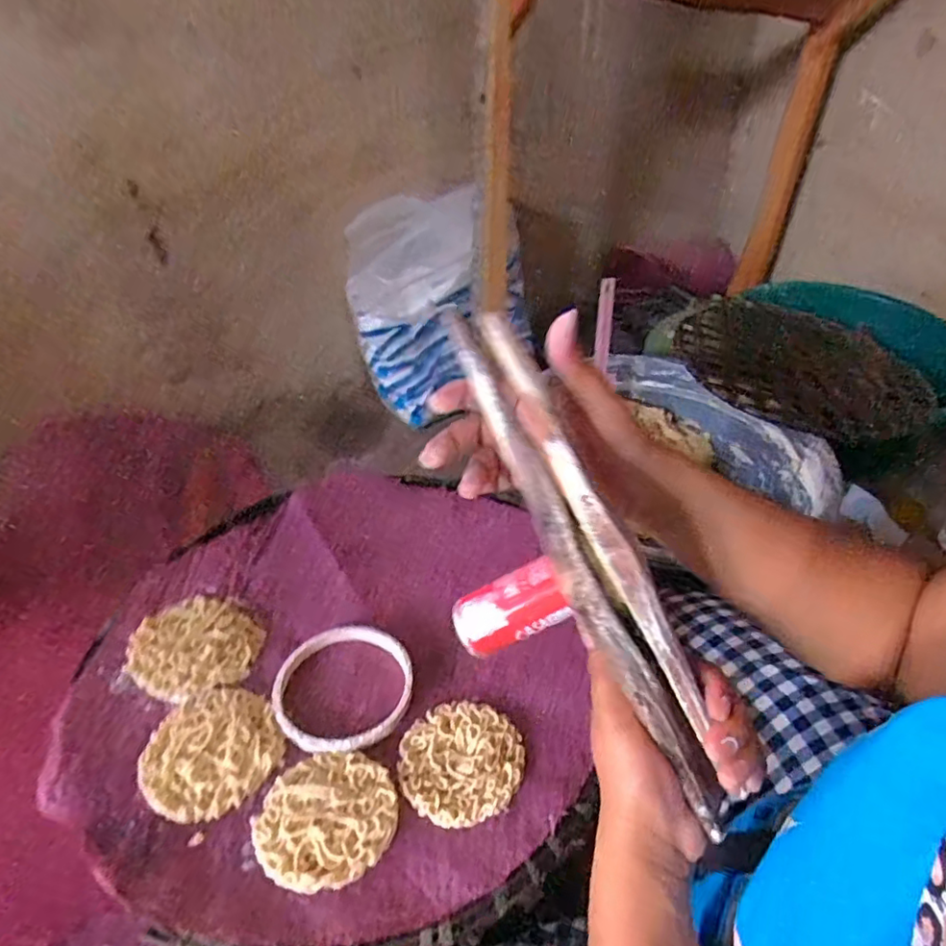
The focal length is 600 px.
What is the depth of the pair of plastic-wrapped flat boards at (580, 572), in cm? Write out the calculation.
Opposite edges: (453, 310), (718, 840)
Real size ~ 28.4 cm
Size in pixels = sqrt((718 - 453)**2 + (840 - 310)**2) = 593 px
Distance = focal length * real size / size in pixels = 600 * 28.4 / 593 = 28.7 cm
